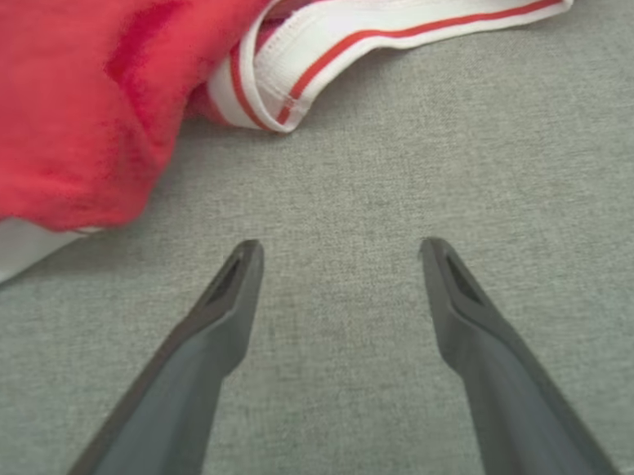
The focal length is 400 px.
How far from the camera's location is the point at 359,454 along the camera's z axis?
0.11 metres

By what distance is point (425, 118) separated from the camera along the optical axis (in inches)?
5.41

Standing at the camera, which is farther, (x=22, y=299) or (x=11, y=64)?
(x=22, y=299)

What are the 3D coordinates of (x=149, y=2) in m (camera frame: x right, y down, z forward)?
(-0.045, -0.063, 0.106)

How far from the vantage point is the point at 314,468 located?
0.360 feet

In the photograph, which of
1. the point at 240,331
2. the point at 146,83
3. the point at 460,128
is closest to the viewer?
the point at 240,331

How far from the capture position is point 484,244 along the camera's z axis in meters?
0.12

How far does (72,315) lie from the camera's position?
0.393 feet

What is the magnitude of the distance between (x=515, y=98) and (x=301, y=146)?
0.08 metres

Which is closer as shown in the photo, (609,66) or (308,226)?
(308,226)

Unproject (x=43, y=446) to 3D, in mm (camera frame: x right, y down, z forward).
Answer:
(-75, 57, 113)

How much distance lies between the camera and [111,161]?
0.333ft

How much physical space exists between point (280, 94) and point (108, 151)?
53mm

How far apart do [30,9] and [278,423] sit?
0.12 m

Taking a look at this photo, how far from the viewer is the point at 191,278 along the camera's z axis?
4.78 inches

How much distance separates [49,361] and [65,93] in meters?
0.07

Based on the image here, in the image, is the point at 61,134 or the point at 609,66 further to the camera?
the point at 609,66

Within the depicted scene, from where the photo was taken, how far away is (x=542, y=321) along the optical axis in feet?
0.36

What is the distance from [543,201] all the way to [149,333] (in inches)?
4.89

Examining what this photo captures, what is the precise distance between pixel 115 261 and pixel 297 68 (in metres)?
0.08

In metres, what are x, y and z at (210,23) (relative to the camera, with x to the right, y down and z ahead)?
(-0.029, -0.059, 0.109)

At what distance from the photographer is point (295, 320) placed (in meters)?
0.12

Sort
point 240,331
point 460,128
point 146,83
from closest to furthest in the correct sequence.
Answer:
1. point 240,331
2. point 146,83
3. point 460,128
